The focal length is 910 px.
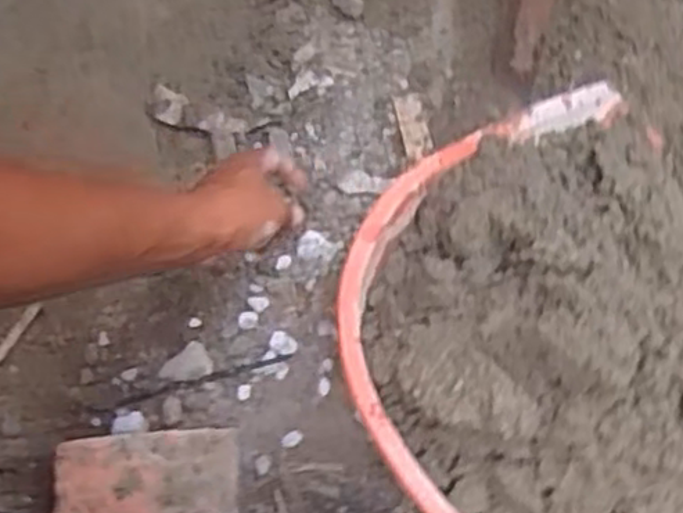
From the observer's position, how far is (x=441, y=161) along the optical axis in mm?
795

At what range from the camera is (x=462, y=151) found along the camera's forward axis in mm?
803

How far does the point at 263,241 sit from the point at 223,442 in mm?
206

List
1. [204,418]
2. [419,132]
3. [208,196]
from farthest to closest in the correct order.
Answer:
1. [419,132]
2. [204,418]
3. [208,196]

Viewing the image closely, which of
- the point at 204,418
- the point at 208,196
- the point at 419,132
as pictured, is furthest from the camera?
the point at 419,132

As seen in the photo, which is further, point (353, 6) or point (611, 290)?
point (353, 6)

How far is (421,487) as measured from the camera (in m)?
0.663

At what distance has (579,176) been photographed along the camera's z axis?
2.687 feet

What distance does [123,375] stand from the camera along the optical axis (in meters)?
0.861

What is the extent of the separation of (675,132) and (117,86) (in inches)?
21.96

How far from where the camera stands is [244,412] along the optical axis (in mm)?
844

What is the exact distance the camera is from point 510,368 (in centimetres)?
65.5

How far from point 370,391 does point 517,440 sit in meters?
0.117

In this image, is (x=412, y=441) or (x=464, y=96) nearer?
(x=412, y=441)

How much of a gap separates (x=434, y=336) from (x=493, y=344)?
60 mm

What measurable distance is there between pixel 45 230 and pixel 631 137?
0.544 metres

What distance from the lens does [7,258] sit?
521mm

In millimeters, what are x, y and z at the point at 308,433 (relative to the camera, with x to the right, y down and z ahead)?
(-28, 160, 826)

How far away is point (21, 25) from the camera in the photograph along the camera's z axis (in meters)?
0.977

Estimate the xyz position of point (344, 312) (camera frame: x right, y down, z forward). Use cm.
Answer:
(0.4, 4.4, 71.9)

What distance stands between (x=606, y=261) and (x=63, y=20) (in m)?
0.618

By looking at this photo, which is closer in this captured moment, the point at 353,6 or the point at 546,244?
the point at 546,244

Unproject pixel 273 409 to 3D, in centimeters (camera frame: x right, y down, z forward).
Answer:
(-6.0, 14.0, 84.1)
